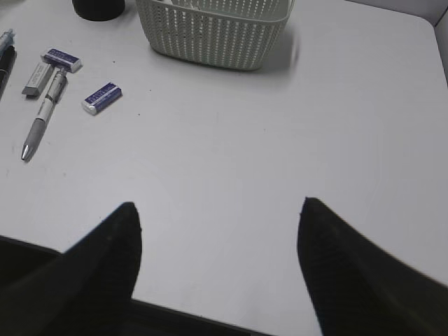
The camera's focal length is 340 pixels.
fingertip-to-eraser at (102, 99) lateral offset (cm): left by 14.2
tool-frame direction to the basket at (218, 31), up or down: up
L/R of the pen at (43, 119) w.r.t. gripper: left
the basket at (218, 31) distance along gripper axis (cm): 36.2
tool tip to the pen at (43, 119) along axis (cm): 29.2
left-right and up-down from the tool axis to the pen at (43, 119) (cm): left by 20.4; down by 5.7
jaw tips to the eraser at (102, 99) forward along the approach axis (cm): 32.2
